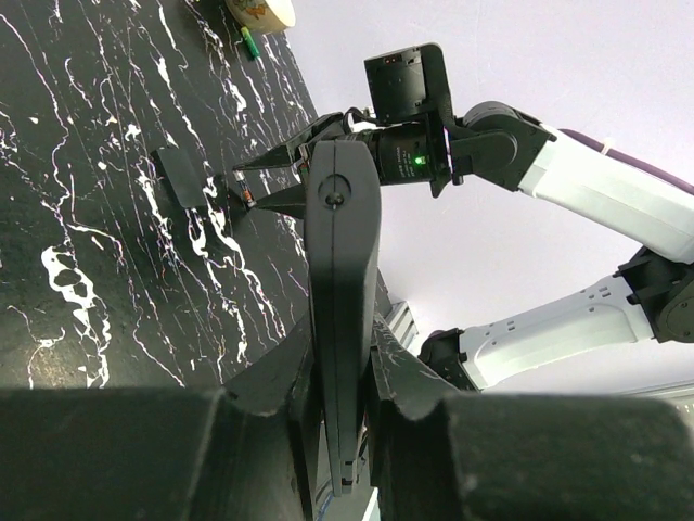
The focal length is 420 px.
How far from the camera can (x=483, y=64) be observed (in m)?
0.727

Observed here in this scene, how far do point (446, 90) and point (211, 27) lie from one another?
0.342 meters

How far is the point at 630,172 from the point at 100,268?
1.439 feet

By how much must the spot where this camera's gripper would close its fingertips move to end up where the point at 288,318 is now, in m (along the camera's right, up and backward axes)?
(-0.065, -0.041, -0.325)

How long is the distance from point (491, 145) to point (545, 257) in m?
0.487

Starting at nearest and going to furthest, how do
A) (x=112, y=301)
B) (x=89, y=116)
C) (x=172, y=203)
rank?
(x=112, y=301) < (x=89, y=116) < (x=172, y=203)

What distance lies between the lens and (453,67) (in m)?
0.743

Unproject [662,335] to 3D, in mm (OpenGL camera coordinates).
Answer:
(309, -70, -412)

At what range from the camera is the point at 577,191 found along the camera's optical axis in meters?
0.380

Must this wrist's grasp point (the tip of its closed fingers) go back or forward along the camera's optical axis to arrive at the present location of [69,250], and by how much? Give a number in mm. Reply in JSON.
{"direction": "forward", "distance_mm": 123}

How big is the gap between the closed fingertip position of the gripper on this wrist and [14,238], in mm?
218

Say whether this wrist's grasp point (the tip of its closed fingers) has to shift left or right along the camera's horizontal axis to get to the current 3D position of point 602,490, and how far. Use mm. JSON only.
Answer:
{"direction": "right", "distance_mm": 20}

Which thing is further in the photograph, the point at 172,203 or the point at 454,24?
the point at 454,24

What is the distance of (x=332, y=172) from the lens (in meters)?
0.078

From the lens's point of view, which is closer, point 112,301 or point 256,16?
point 112,301

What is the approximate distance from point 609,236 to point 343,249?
0.800m

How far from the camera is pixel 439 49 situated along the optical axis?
0.352 m

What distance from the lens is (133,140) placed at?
0.351 m

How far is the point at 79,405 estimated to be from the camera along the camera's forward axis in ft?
0.110

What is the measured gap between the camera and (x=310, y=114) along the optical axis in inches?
29.13

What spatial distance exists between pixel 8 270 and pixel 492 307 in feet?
2.507

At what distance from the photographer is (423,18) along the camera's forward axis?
0.737 m

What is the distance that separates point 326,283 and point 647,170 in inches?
17.36

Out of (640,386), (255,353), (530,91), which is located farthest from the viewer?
(640,386)

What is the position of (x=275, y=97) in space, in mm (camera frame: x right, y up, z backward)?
(-110, 253, -636)

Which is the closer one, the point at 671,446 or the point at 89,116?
the point at 671,446

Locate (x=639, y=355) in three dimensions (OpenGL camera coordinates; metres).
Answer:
(0.534, -0.167, -0.768)
